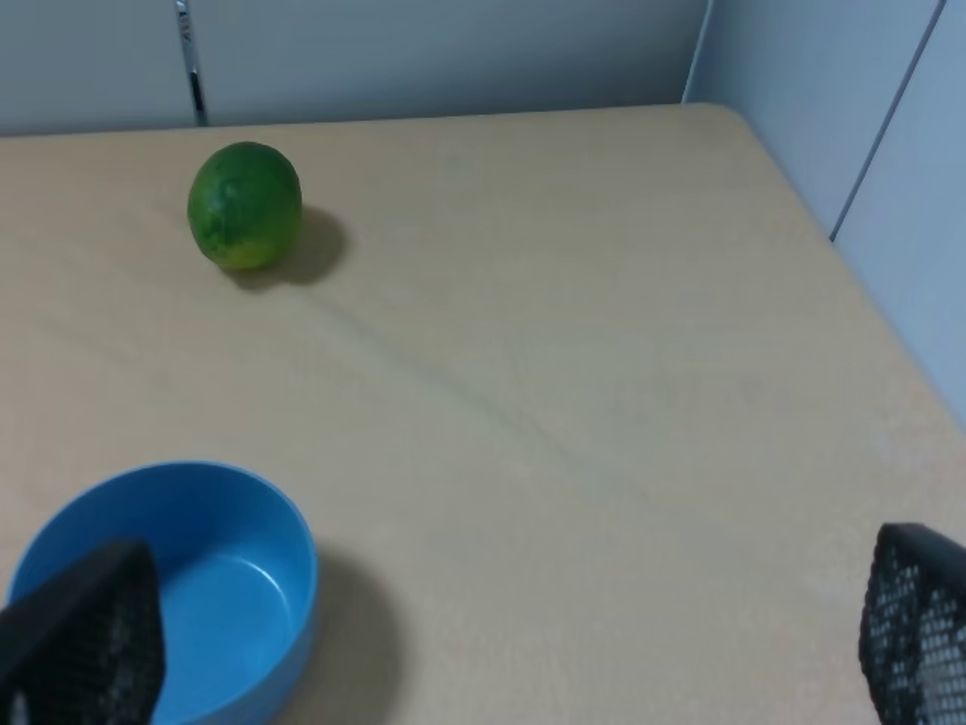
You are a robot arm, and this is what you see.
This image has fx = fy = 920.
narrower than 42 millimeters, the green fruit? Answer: No.
